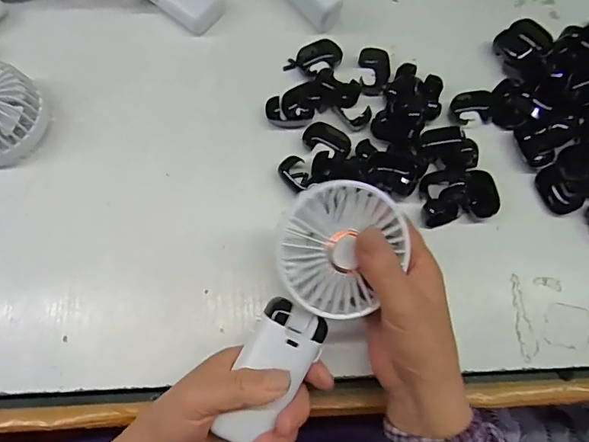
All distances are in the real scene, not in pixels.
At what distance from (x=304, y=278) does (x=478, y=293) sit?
18.8 cm

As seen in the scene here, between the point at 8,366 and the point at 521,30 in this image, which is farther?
the point at 521,30

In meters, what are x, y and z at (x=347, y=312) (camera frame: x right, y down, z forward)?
(0.033, 0.057, 0.291)

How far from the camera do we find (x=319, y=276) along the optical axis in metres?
0.284

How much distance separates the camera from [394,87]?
1.361 ft

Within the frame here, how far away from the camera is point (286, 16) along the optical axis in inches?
18.04

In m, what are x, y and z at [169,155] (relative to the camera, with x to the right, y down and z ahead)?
(-0.113, -0.060, 0.417)

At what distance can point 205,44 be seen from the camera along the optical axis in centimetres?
45.0

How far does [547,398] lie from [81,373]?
376mm

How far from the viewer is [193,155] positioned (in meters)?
0.418

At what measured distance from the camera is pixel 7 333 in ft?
1.221

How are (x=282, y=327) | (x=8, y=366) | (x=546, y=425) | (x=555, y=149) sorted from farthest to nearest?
(x=546, y=425) → (x=555, y=149) → (x=8, y=366) → (x=282, y=327)

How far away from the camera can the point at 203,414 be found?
0.271 meters

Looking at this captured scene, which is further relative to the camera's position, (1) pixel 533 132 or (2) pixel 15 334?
(1) pixel 533 132

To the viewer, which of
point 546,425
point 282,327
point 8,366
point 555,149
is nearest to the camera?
point 282,327

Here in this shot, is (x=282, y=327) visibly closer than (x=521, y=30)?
Yes

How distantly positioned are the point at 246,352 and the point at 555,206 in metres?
0.295

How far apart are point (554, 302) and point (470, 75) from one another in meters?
0.220

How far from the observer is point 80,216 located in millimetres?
399

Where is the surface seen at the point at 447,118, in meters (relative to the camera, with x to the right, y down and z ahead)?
(0.142, -0.095, 0.429)

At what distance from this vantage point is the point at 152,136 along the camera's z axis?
1.389 ft

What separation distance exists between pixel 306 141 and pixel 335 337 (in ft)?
0.561

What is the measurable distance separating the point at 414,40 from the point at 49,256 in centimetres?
39.6
